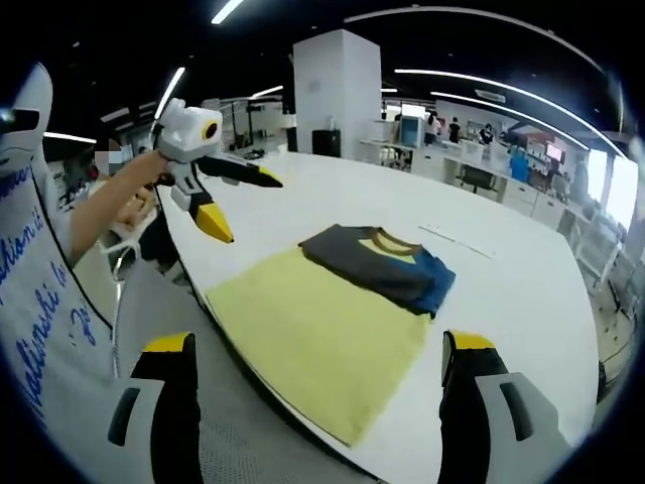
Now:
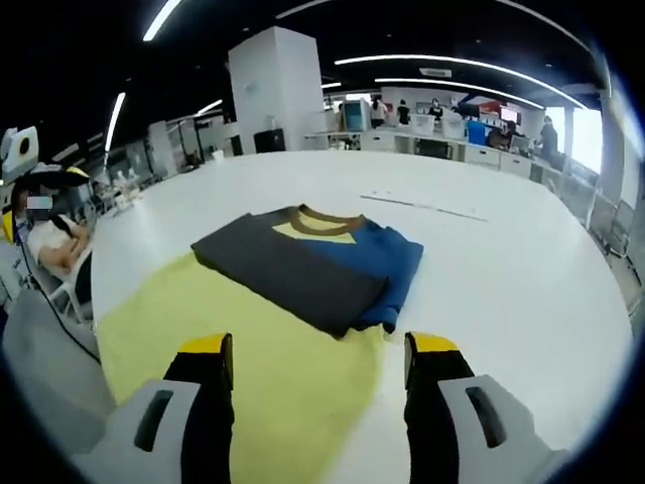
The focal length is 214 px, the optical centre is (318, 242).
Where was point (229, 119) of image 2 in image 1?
[287, 111]
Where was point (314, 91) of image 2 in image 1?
[374, 98]
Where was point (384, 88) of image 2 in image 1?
[438, 101]
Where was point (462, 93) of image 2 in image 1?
[512, 119]
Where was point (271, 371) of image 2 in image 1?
[371, 330]
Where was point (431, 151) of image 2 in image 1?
[476, 177]
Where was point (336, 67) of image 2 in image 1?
[395, 74]
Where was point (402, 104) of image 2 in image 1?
[454, 121]
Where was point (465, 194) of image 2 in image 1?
[493, 237]
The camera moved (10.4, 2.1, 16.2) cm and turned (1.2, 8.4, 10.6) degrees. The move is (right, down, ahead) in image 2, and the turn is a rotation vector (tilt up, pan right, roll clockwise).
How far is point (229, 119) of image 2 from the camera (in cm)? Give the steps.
In image 1: (287, 111)
Lens distortion: too large to triangulate
Estimated depth ~ 298.9 cm
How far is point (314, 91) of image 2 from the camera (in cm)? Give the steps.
In image 1: (374, 98)
Lens distortion: too large to triangulate
Estimated depth ~ 275.1 cm
